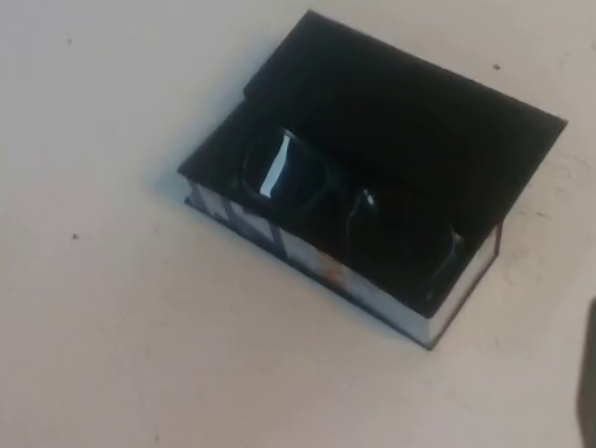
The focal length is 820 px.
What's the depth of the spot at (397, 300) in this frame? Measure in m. 0.398 m
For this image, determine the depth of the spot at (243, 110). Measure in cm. 47.4 cm
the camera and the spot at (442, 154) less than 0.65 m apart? Yes
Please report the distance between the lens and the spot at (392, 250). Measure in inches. 16.1 in
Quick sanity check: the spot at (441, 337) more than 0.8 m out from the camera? No
